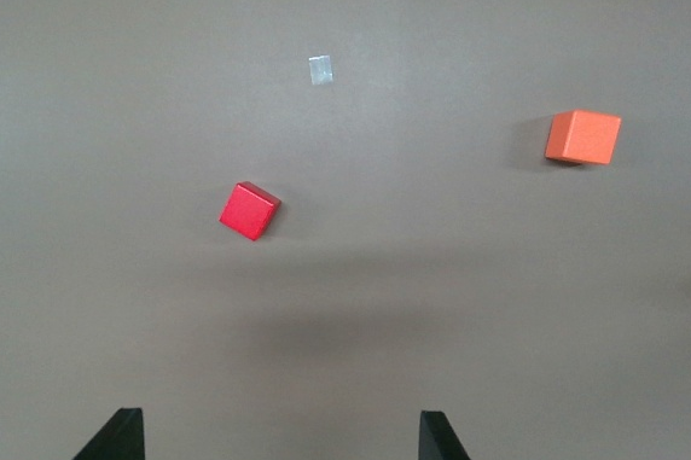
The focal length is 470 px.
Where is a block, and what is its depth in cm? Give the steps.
Location: (584, 135)
Endpoints: (578, 162), (588, 111)
Size in the image = √((588 - 578)² + (162 - 111)²) = 52 px
Actual size ≈ 5.3 cm
Depth = focal length · actual size / size in the image = 470 · 5.3 / 52 = 47.9 cm
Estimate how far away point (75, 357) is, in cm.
61.9
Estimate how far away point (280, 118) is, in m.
0.543
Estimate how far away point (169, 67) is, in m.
0.539
